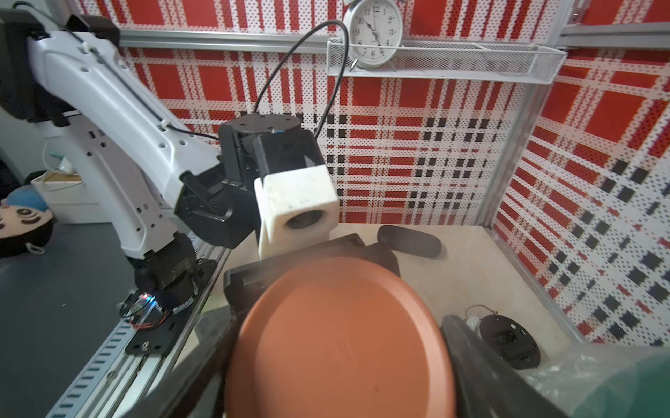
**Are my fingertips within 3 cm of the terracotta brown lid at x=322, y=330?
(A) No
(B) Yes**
B

